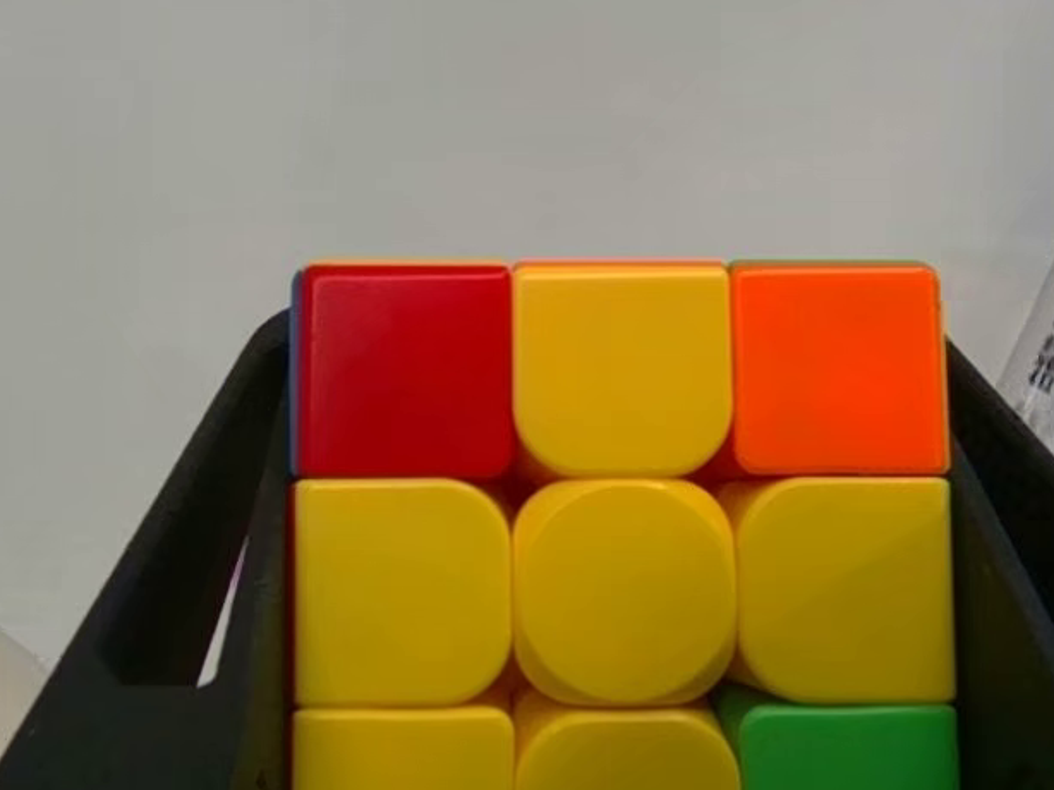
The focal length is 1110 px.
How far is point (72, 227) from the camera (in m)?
0.32
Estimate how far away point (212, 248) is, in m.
0.31
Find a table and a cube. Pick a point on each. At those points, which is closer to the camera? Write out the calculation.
Table: pixel (88, 181), depth: about 32.4 cm
Cube: pixel (623, 595), depth: about 9.6 cm
Comparison: 9.6 < 32.4
Closer: cube
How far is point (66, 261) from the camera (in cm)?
30.8
